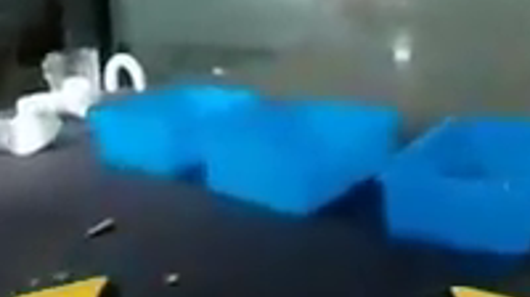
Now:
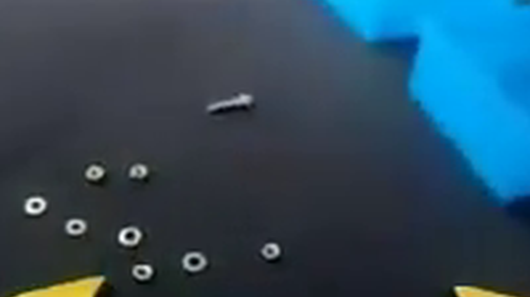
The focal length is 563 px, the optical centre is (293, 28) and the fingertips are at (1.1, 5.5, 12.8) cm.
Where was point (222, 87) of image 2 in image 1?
[90, 221]
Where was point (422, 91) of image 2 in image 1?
[220, 186]
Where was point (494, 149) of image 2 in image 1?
[285, 189]
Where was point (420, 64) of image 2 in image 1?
[210, 175]
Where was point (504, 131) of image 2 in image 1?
[288, 174]
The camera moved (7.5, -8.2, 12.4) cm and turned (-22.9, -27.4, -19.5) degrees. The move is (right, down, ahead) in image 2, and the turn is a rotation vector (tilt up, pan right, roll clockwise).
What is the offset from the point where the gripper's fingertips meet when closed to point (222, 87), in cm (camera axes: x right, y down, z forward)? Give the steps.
Match in image 1: (90, 221)
Lens distortion: too large to triangulate
Estimated depth ≈ 33.1 cm
Right of the camera = (x - centre x) × depth / focal length = (222 - 293) × 33.1 / 563 = -4.2 cm
Down from the camera = (y - centre y) × depth / focal length = (87 - 28) × 33.1 / 563 = 3.5 cm
Offset = (right, down, depth) - fingertips = (-4.2, 3.5, 33.1) - (1.1, 5.5, 12.8) = (-5.3, -2.0, 20.3) cm
Between the fingers? no
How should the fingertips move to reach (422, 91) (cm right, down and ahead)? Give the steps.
Match in image 1: (220, 186)
Lens distortion: small
With the camera's turn undone = (220, 186) rotated by (22.9, 27.4, 19.5) degrees = (483, -28)
Parallax in y = -28 - 91 = -119 px
Pixels from centre = -28 - 28 = -56 px
Depth = (focal length × move down - pixels from centre × move ahead) / parallax = (563 × (-8.2) - (-56) × 12.4) / (-119) = (-4616.6 - (-694.4)) / (-119) = -3922.2 / (-119) = 33.0 cm
Right of the camera ≈ 7.8 cm
Down from the camera ≈ 3.8 cm
Offset = (right, down, depth) - fingertips = (7.8, 3.8, 33.0) - (1.1, 5.5, 12.8) = (6.7, -1.7, 20.2) cm
Between the fingers? no
